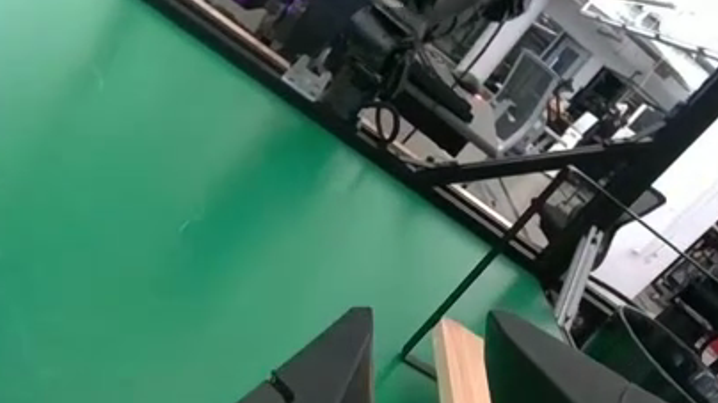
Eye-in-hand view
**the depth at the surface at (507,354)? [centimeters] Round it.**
around 9 centimeters

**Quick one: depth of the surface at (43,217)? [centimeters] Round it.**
around 25 centimeters

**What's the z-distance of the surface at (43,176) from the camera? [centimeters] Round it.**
around 27 centimeters

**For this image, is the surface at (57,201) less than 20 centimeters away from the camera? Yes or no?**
no

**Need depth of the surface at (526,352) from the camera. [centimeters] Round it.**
around 8 centimeters

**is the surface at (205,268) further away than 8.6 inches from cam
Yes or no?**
yes

